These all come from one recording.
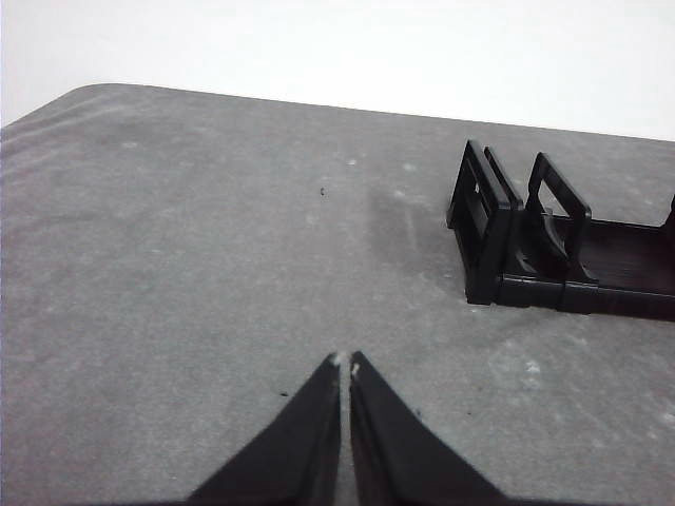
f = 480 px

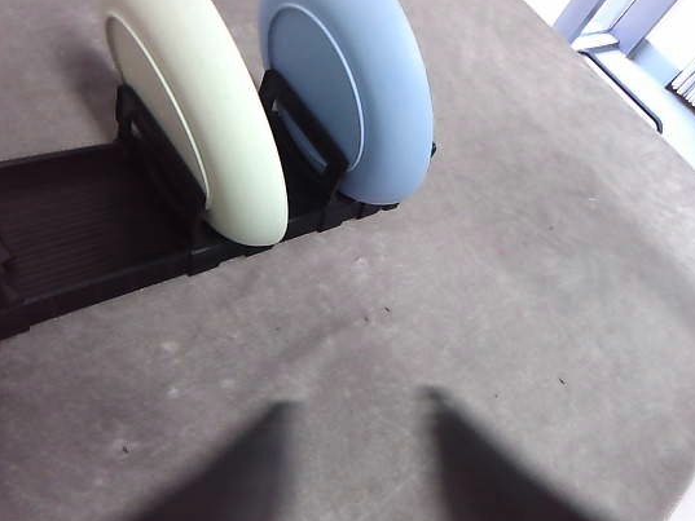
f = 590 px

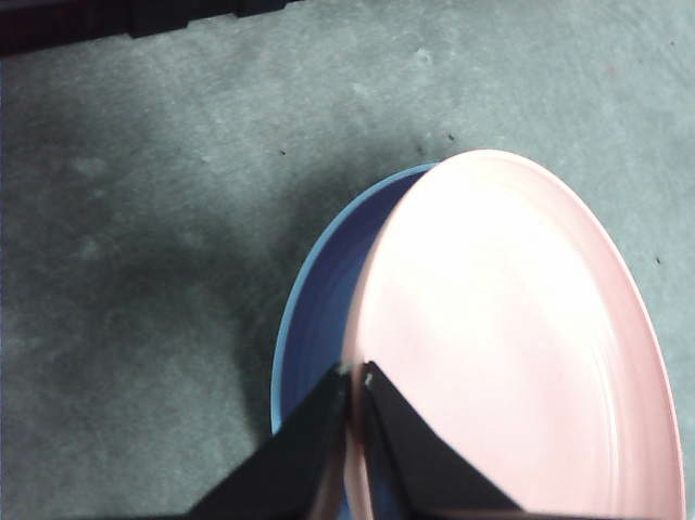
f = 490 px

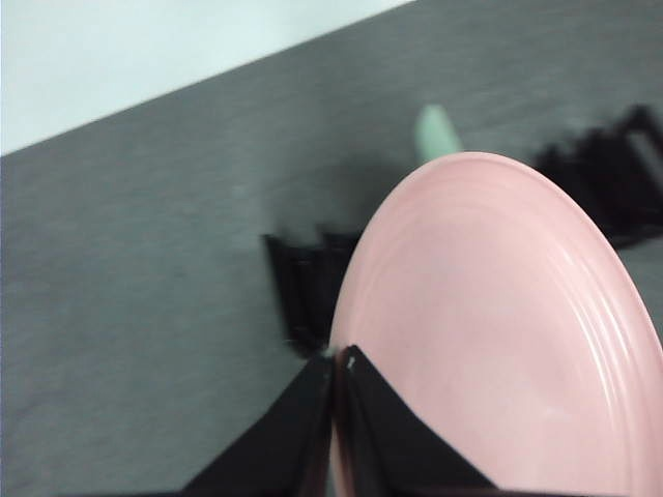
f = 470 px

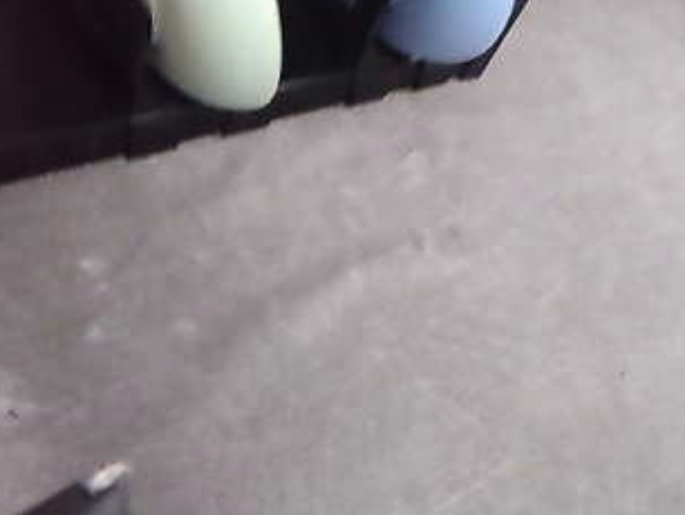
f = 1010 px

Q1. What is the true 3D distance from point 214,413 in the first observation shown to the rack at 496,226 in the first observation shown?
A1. about 200 mm

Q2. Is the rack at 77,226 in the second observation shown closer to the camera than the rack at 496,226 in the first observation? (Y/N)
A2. N

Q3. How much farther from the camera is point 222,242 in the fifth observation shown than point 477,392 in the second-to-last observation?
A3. 268 mm

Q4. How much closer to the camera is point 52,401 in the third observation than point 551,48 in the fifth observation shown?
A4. 450 mm

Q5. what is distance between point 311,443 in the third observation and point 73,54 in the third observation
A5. about 179 mm

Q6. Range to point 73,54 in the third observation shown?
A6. about 187 mm

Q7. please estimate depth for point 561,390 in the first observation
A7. about 278 mm

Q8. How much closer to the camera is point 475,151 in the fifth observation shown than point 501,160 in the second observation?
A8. 122 mm

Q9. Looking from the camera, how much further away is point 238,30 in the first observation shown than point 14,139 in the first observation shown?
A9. about 159 mm

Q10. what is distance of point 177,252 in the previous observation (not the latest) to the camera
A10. about 579 mm

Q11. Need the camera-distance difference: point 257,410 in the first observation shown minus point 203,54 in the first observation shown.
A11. about -428 mm

